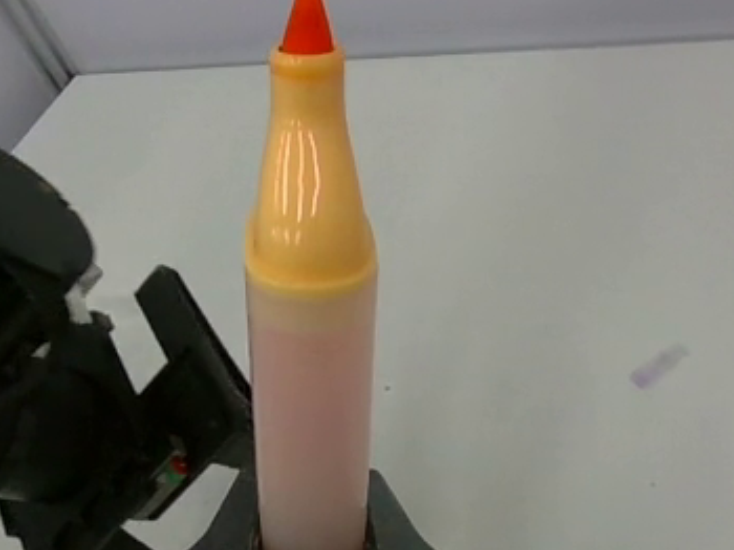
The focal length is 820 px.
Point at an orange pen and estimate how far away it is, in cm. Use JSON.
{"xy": [309, 238], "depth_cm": 7.8}
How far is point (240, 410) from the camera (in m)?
0.31
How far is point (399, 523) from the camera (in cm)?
11.5
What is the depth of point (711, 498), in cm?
40.7
